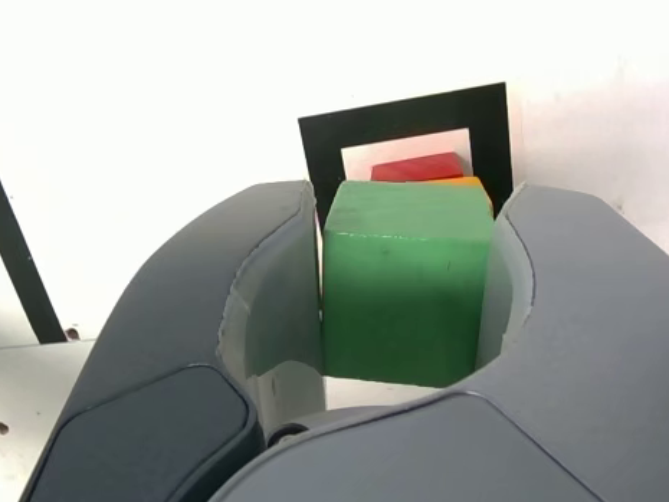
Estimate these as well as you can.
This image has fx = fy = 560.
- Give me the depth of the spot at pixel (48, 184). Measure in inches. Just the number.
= 11.7
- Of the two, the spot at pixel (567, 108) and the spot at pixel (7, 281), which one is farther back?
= spot at pixel (7, 281)
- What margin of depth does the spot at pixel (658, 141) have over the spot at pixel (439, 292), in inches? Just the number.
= 5.7
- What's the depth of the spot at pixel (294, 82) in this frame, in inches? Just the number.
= 10.4
